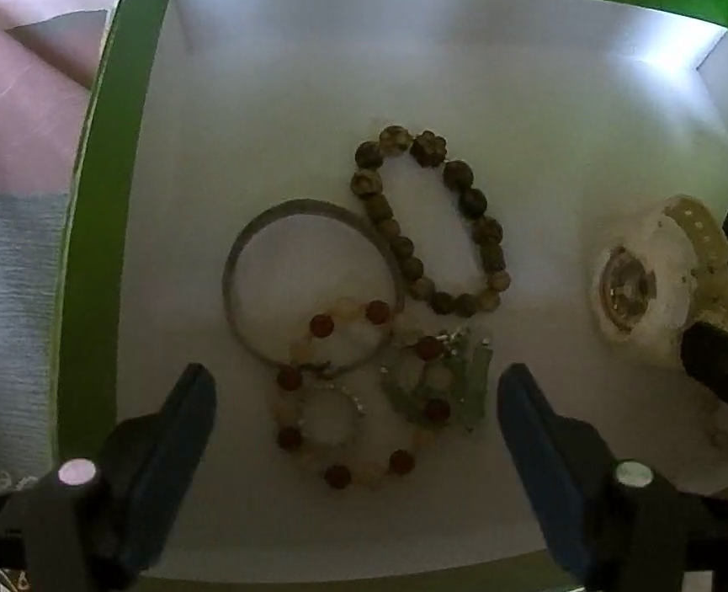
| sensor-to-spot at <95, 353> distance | 110 mm |
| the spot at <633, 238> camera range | 156 mm |
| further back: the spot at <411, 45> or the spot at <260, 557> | The spot at <411, 45> |
